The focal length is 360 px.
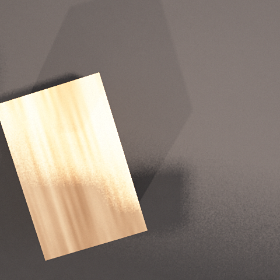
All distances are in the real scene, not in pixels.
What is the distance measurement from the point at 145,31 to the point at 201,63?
0.128ft

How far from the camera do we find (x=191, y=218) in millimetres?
229

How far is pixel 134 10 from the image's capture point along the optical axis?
218 millimetres

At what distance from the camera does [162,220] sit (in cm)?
22.7

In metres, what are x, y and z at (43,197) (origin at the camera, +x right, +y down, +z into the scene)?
(-0.046, 0.027, 0.166)

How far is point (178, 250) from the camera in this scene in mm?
229

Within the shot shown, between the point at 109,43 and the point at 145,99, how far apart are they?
0.042 m

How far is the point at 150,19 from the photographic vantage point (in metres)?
0.219

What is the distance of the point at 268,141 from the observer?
230 mm

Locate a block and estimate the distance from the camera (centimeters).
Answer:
[71,166], 16.7 centimeters

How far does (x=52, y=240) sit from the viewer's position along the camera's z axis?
16.8cm

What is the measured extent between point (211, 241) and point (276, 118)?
0.086m

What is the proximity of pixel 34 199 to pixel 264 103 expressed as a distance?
149 mm

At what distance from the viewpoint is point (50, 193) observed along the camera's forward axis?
167 millimetres

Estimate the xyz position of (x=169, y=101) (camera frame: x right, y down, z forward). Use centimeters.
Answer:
(1.8, -2.4, 22.3)
